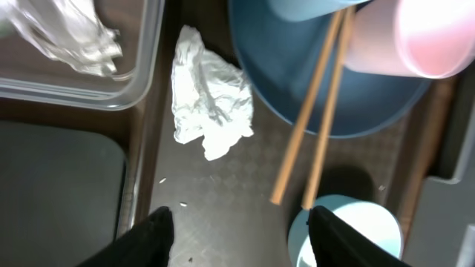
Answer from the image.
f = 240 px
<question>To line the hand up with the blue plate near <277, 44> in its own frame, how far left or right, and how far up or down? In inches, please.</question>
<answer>1.4 inches right, 1.9 inches up</answer>
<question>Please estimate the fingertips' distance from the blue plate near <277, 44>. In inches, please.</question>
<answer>7.1 inches</answer>
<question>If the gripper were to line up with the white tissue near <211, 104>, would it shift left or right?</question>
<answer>left</answer>
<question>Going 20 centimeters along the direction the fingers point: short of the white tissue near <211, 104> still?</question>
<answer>no</answer>
